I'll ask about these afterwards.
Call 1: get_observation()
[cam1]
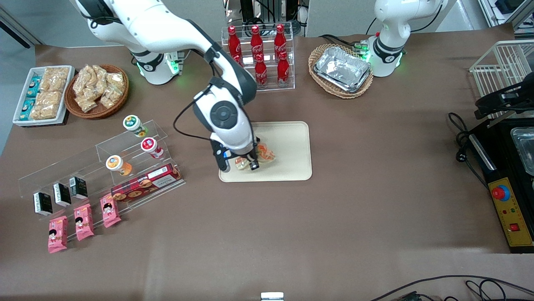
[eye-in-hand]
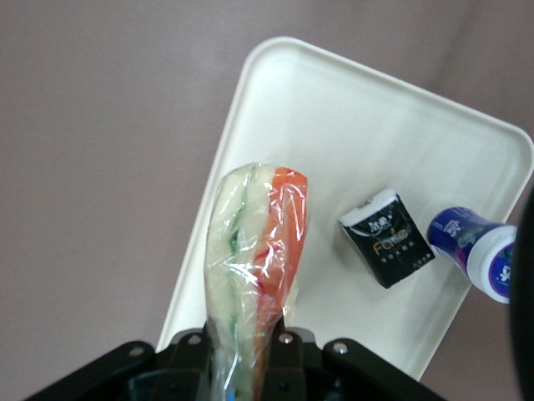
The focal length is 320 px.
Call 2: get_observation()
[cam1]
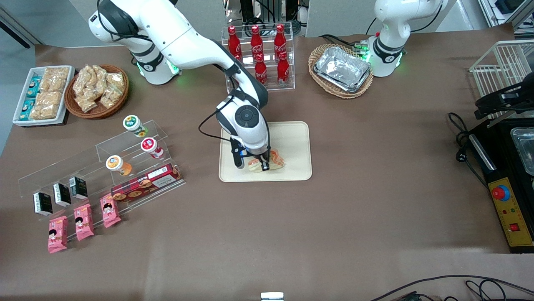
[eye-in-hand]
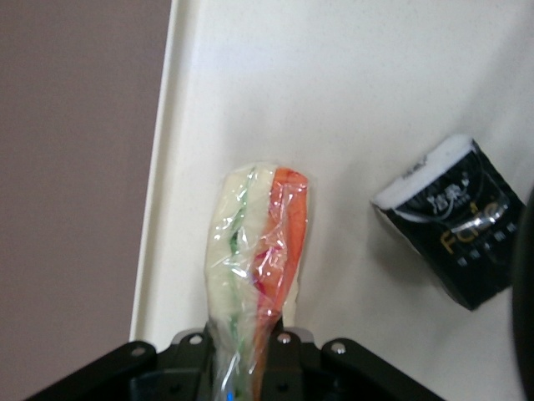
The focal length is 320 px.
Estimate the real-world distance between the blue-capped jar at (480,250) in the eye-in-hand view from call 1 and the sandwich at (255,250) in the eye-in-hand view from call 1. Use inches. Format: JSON {"result_in": 7.3}
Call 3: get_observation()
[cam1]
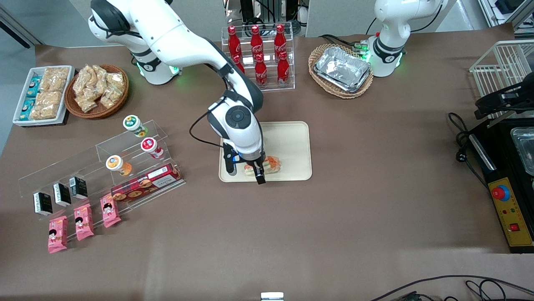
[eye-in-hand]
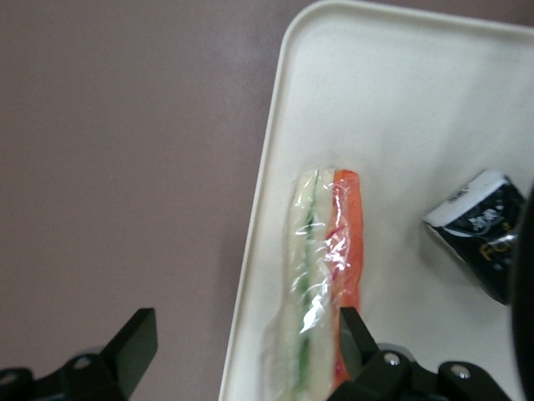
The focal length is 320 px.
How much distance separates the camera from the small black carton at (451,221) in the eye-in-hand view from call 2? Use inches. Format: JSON {"result_in": 5.9}
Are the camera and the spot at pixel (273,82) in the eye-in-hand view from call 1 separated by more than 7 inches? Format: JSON {"result": true}
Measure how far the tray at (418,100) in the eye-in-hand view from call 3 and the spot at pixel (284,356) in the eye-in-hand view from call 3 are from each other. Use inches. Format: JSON {"result_in": 7.6}
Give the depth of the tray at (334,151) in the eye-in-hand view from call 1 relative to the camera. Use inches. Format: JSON {"result_in": 11.1}
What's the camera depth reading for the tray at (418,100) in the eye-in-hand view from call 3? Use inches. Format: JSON {"result_in": 8.4}
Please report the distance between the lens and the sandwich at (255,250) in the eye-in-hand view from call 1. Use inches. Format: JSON {"result_in": 5.2}
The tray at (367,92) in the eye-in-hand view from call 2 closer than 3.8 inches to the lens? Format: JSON {"result": false}
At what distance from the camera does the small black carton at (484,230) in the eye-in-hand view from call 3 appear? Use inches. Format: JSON {"result_in": 7.7}
